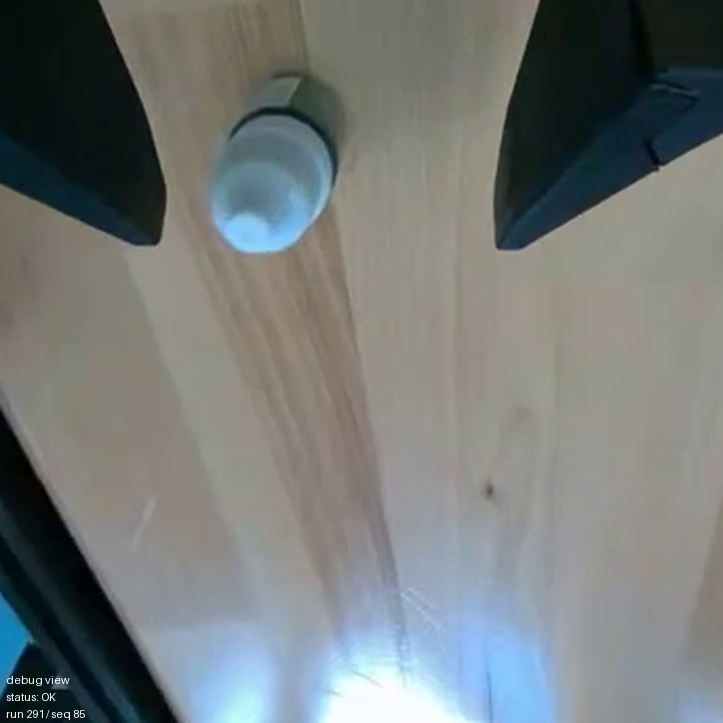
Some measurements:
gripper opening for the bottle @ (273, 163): 2cm
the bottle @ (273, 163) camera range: 10cm
